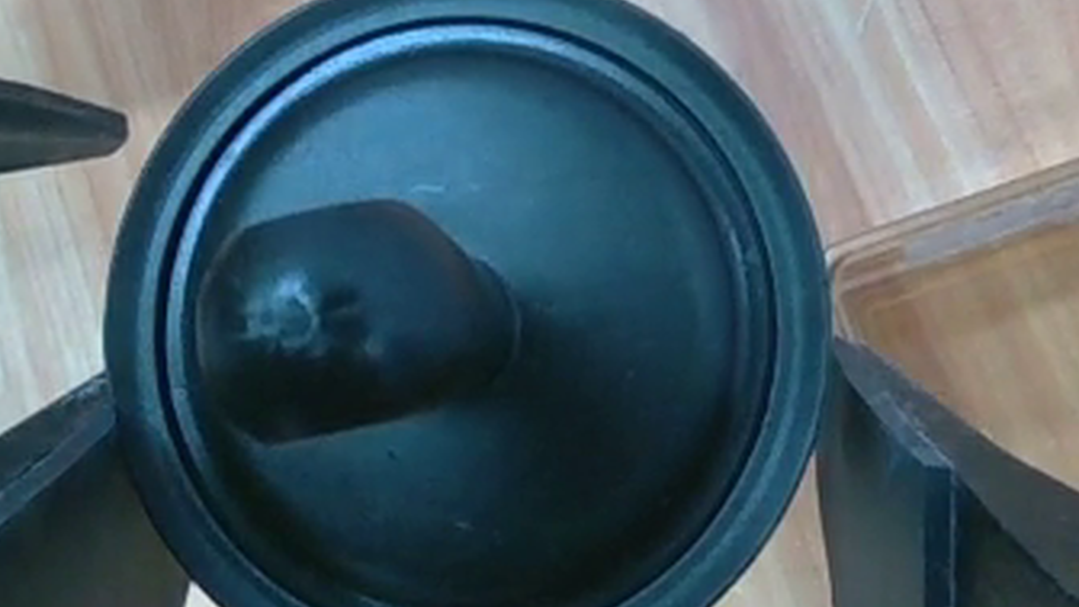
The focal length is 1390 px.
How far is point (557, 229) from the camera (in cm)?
11.0
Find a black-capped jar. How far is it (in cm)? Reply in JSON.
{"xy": [467, 329], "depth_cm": 9.2}
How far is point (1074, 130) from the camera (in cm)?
28.0
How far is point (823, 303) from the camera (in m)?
0.113
